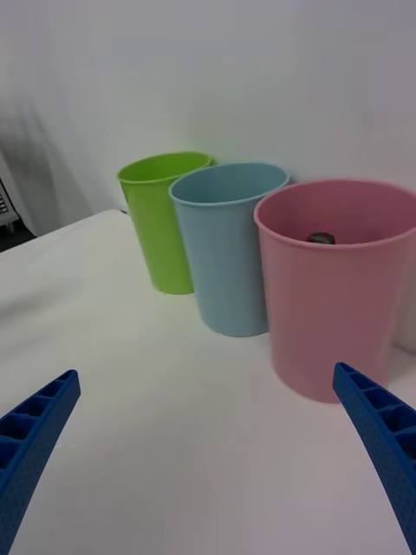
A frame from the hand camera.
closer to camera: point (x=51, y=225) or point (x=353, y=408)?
point (x=353, y=408)

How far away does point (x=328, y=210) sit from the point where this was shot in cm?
42.6

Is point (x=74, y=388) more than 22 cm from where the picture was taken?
Nope

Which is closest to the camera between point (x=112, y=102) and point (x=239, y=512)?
point (x=239, y=512)

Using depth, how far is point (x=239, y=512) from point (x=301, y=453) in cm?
8.8

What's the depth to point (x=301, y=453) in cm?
36.6

